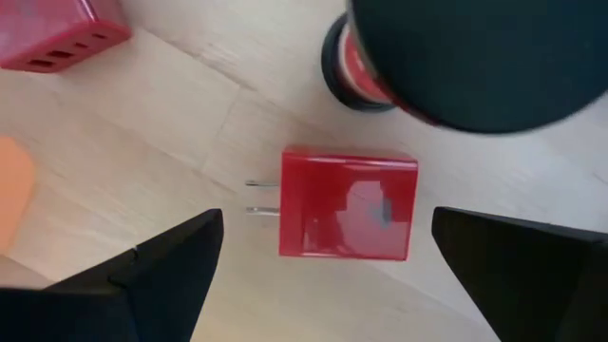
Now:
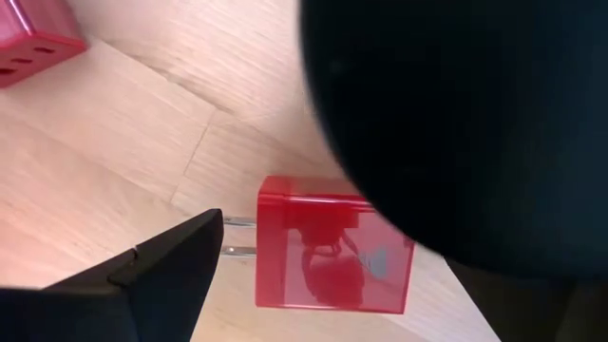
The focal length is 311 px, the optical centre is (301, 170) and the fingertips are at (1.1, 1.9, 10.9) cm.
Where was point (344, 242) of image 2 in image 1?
[353, 196]
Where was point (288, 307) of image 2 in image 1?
[306, 256]
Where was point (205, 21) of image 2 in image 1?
[233, 12]
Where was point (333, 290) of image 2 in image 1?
[344, 240]
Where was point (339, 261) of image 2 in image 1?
[349, 214]
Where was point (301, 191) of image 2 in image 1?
[318, 153]
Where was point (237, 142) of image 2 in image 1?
[260, 117]
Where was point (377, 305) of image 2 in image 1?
[383, 252]
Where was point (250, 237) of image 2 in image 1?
[274, 196]
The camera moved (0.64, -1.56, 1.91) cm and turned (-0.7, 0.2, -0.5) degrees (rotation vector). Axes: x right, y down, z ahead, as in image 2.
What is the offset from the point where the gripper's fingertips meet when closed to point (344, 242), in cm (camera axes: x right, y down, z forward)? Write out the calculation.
Match in image 1: (353, 196)
Lens distortion: small
Corrected for the turn = (353, 196) rotated by (0.7, -0.2, 0.5) degrees = (352, 193)
Disparity in y = 193 - 242 = -49 px
Pixels from centre = 193 - 170 = 23 px
Depth = (focal length * move down - pixels from centre * move ahead) / disparity = (311 * (-1.56) - 23 * 1.91) / (-49) = (-485.16 - 43.93) / (-49) = -529.09 / (-49) = 10.8 cm
Right of the camera = (x - centre x) * depth / focal length = (344 - 301) * 10.8 / 311 = 1.5 cm
Down from the camera = (y - centre y) * depth / focal length = (242 - 170) * 10.8 / 311 = 2.5 cm
Offset = (right, down, depth) - fingertips = (1.5, 2.5, 10.8) - (1.1, 1.9, 10.9) = (0.4, 0.6, -0.1) cm
Would the fingertips close on that exact spot? yes
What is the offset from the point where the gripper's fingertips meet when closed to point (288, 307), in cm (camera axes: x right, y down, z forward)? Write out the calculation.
Match in image 1: (306, 256)
Lens distortion: small
Corrected for the turn = (306, 256) rotated by (0.7, -0.2, 0.5) degrees = (304, 252)
Disparity in y = 252 - 307 = -55 px
Pixels from centre = 252 - 170 = 82 px
Depth = (focal length * move down - pixels from centre * move ahead) / disparity = (311 * (-1.56) - 82 * 1.91) / (-55) = (-485.16 - 156.62) / (-55) = -641.78 / (-55) = 11.7 cm
Right of the camera = (x - centre x) * depth / focal length = (288 - 301) * 11.7 / 311 = -0.5 cm
Down from the camera = (y - centre y) * depth / focal length = (307 - 170) * 11.7 / 311 = 5.2 cm
Offset = (right, down, depth) - fingertips = (-0.5, 5.2, 11.7) - (1.1, 1.9, 10.9) = (-1.6, 3.3, 0.8) cm
Would the fingertips close on that exact spot? no
